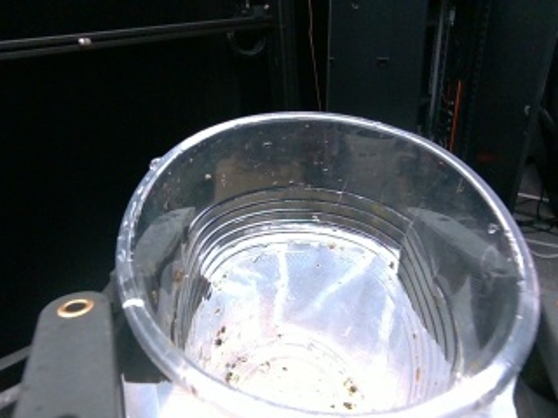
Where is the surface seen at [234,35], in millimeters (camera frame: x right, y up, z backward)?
(-151, 586, -1270)

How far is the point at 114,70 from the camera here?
3.320 feet

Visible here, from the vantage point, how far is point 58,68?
919mm

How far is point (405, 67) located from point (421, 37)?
0.111 metres

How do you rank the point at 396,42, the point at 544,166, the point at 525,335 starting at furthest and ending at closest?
1. the point at 544,166
2. the point at 396,42
3. the point at 525,335

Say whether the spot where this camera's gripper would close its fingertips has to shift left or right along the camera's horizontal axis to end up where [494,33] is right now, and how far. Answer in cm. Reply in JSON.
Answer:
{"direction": "right", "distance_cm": 87.2}

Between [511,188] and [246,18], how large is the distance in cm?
117.8

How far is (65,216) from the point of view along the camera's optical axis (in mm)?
1046

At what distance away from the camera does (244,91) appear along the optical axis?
4.494 feet

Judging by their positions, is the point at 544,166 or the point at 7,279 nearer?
the point at 7,279

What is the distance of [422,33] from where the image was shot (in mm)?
1395

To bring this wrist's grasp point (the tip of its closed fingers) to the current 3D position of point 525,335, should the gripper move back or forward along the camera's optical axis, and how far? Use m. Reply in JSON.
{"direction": "back", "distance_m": 0.044}

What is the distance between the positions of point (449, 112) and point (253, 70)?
1.084m

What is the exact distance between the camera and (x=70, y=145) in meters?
0.995

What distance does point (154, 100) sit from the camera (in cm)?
112.2

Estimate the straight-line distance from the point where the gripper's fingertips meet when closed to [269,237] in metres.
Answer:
0.045

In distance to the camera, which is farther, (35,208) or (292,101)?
(292,101)

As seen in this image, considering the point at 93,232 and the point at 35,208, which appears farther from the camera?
the point at 93,232

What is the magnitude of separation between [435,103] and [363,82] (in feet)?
2.044

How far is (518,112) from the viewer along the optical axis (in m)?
1.415

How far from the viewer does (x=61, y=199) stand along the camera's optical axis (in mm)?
1024

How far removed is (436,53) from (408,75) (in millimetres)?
458

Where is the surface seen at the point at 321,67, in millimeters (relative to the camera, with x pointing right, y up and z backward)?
(163, 545, -1456)

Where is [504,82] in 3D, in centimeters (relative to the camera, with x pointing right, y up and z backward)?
(88.0, 49.4, -149.9)

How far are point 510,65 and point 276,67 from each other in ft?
2.913

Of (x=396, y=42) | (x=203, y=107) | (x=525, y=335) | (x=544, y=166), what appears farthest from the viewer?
(x=544, y=166)

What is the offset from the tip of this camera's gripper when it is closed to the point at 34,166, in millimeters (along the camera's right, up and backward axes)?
(-635, 116, -836)
